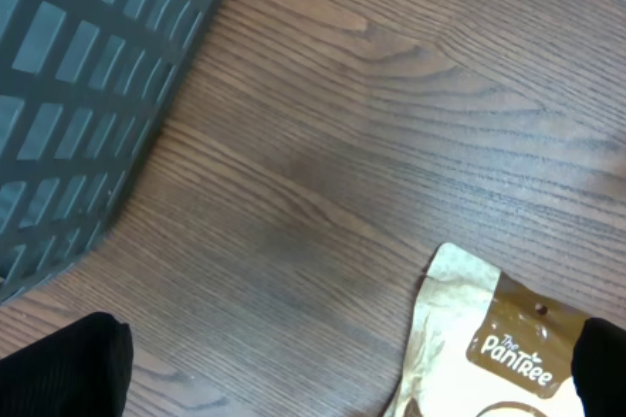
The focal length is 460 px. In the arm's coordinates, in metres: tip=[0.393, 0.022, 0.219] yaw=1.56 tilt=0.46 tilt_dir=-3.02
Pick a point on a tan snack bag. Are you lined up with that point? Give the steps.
Tan snack bag: pixel (494, 334)
Where the gripper would land: (364, 228)
Offset right in the image ≈ 0.084 m
Offset up in the image ≈ -0.064 m
Image right, in the arm's axes = (cos(yaw), sin(yaw)) = (cos(1.56), sin(1.56)) = (0.011, 1.000)
Image up, in the arm's axes = (-sin(yaw), cos(yaw)) = (-1.000, 0.011)
Move = offset right × image right + offset up × image up = 0.084 × (0.011, 1.000) + (-0.064) × (-1.000, 0.011) = (0.065, 0.083) m
Goal = tip + move = (0.393, 0.022) + (0.065, 0.083) = (0.458, 0.105) m
Distance to move = √(0.065² + 0.083²) = 0.105 m
Lined up (within 0.02 m)? 0.105 ≥ 0.02, so no
